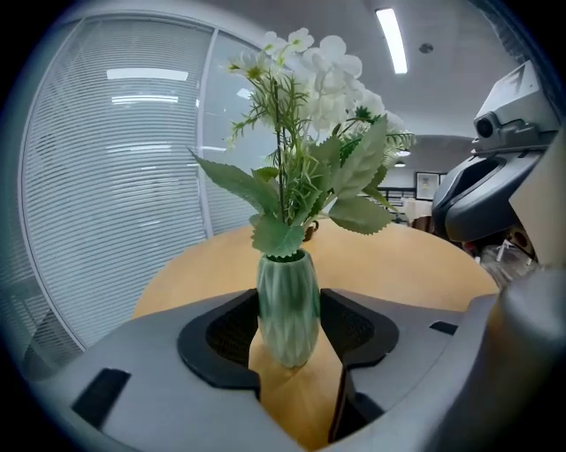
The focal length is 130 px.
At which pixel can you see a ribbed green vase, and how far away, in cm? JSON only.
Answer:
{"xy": [287, 310], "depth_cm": 8.0}

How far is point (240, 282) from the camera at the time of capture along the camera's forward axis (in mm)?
251

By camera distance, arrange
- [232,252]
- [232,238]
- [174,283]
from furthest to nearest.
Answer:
[232,238] → [232,252] → [174,283]

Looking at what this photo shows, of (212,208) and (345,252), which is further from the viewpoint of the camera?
(212,208)

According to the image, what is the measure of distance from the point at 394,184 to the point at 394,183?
4.6cm

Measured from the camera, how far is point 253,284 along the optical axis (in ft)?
0.81

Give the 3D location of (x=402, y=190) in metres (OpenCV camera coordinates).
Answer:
(2.833, -0.867, 2.612)

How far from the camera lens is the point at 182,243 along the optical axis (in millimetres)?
619

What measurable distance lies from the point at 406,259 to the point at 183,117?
1.12 meters

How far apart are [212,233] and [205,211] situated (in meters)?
0.14

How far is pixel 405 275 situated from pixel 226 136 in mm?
1040

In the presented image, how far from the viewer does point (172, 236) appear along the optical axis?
0.58 meters

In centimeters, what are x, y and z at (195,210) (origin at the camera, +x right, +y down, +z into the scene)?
(-50.6, -8.4, 66.1)

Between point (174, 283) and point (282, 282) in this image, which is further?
point (174, 283)

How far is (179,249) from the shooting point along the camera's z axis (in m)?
0.61

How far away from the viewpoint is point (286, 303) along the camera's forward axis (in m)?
0.08

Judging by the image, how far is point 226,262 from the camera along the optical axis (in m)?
0.34

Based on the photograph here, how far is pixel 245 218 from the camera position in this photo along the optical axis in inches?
35.62
